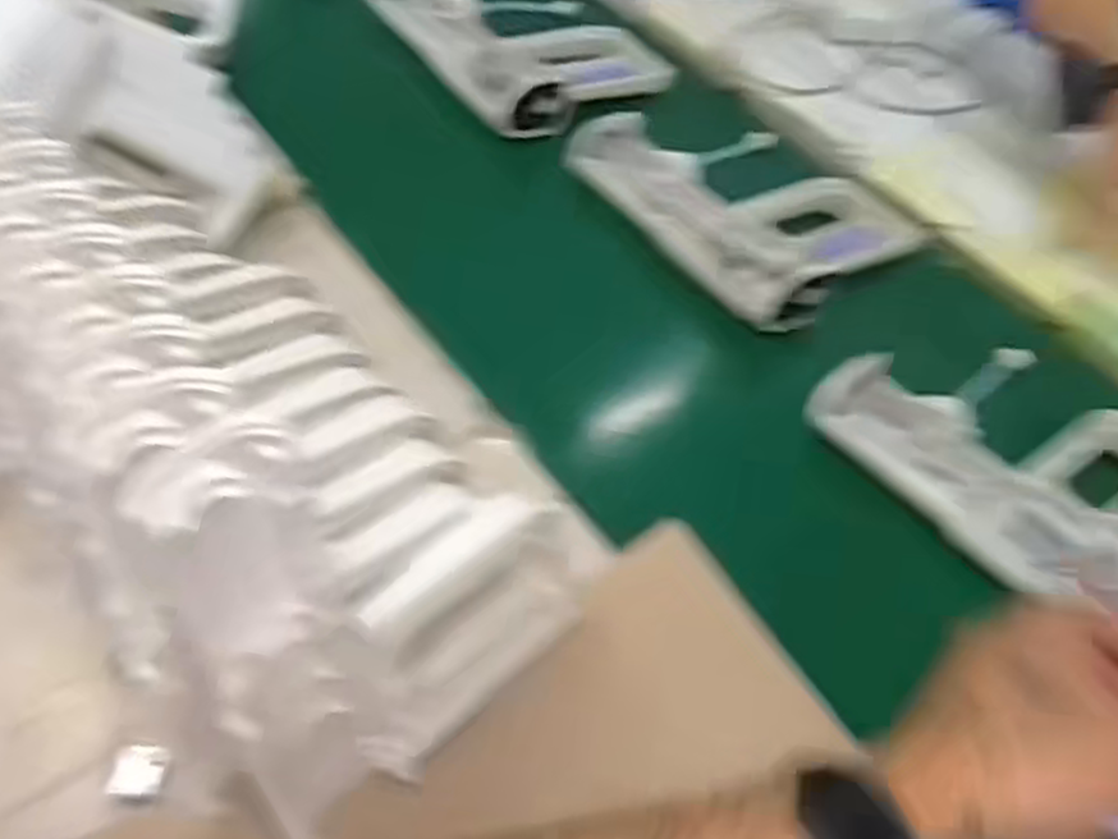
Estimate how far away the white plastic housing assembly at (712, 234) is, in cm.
75.0
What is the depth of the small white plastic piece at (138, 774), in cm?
45.6
